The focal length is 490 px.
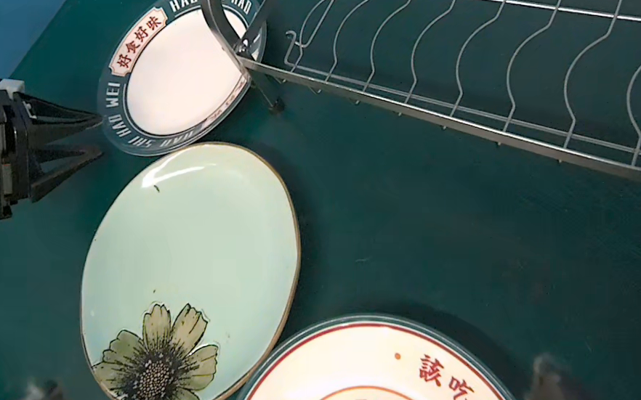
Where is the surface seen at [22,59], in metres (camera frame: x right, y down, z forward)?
(-0.425, -0.188, 0.646)

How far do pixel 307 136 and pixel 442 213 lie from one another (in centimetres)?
13.0

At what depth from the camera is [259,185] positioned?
1.317ft

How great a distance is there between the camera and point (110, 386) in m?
0.381

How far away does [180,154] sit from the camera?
1.442 feet

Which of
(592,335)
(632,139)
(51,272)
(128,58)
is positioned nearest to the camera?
(592,335)

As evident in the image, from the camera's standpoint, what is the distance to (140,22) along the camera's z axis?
529 millimetres

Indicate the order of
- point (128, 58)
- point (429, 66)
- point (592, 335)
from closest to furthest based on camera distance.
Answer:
point (592, 335) < point (429, 66) < point (128, 58)

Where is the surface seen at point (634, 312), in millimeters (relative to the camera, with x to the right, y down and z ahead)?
(175, 56, 301)

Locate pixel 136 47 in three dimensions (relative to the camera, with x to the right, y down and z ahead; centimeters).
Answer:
(-20.9, -16.3, 52.5)

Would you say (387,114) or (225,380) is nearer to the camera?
(225,380)

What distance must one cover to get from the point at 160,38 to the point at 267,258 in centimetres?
29.1

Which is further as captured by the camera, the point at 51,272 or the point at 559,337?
the point at 51,272

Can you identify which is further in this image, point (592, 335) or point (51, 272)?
point (51, 272)

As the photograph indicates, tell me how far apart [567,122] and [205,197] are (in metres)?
0.285

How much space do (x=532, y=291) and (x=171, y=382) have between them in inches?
10.15

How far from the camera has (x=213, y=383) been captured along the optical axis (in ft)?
1.175

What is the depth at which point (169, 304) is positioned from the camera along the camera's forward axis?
0.406 m

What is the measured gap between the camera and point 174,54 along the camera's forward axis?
508 millimetres

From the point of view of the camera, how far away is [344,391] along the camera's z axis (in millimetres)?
332

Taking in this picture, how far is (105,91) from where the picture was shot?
511mm

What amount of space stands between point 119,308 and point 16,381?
119mm

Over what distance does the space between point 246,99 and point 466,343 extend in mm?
271
